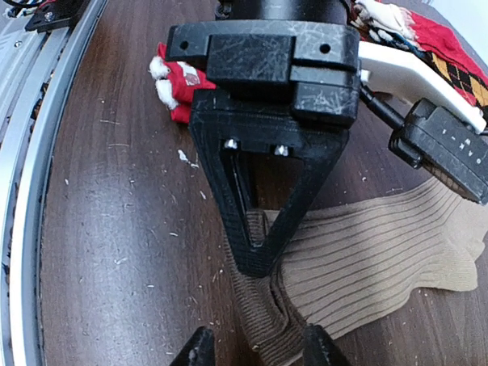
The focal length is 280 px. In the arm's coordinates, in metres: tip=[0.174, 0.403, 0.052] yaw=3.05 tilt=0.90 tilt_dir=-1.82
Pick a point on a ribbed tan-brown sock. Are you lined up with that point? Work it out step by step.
Ribbed tan-brown sock: pixel (355, 258)
Spot straight below the gripper: (244, 335)
Gap right in the picture ~ 0.068 m
Gap up in the picture ~ 0.041 m
Picture right, in the arm's axes = (cos(yaw), sin(yaw)) = (cos(3.05), sin(3.05)) = (-0.996, 0.091)
Picture up, in the arm's axes = (-sin(yaw), cos(yaw)) = (-0.091, -0.996)
Move = gap right * picture right + gap up * picture up = 0.068 * (-0.996, 0.091) + 0.041 * (-0.091, -0.996) = (-0.071, -0.035) m
Target = tip + move = (0.174, 0.403) + (-0.071, -0.035) = (0.103, 0.368) m
Distance to move = sqrt((-0.071)**2 + (-0.035)**2) = 0.079 m
Lined up (within 0.02 m)? 0.079 >= 0.02, so no
